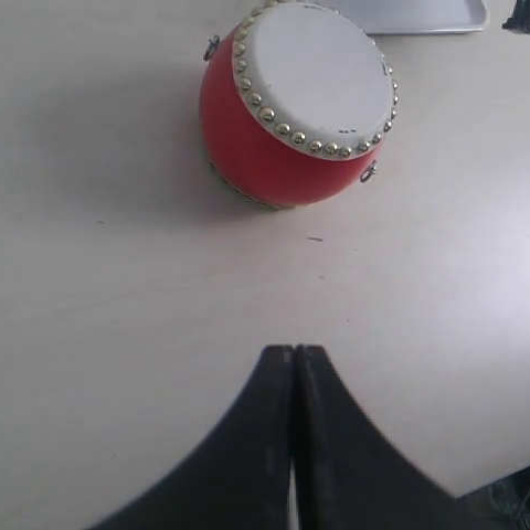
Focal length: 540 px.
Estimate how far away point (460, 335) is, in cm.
46.6
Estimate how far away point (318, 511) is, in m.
0.06
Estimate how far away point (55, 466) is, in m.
0.32
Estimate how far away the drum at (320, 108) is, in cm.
37.1
